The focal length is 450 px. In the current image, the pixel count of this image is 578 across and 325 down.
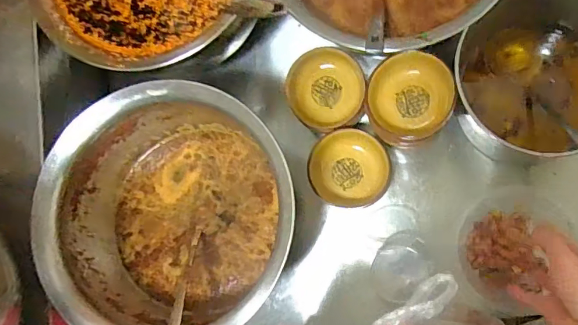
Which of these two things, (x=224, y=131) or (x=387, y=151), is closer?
(x=387, y=151)

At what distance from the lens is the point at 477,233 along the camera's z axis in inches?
21.51

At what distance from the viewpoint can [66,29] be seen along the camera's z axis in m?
0.601

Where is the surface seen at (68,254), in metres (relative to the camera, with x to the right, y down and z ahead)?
(-0.252, 0.109, 0.572)

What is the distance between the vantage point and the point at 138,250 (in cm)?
61.9

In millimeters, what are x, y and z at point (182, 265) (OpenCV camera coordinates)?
(-132, 133, 600)

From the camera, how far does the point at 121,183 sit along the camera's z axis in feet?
2.102

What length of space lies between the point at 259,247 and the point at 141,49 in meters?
0.275

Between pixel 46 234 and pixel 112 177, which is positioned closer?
pixel 46 234

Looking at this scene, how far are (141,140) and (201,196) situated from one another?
0.343 ft

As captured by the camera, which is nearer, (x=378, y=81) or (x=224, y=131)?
(x=378, y=81)

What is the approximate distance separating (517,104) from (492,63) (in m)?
0.064

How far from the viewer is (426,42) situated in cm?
48.4

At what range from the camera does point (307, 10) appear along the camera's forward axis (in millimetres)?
542

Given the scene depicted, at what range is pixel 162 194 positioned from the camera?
0.627 m

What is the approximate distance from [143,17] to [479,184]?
50.8 centimetres

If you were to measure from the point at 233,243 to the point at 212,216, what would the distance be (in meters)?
0.044

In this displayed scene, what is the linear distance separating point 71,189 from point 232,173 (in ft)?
0.600

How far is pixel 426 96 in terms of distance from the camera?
1.738 feet

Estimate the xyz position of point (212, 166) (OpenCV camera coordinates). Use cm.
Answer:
(-9.6, 0.7, 61.9)

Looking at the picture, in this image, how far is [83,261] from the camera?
588 millimetres
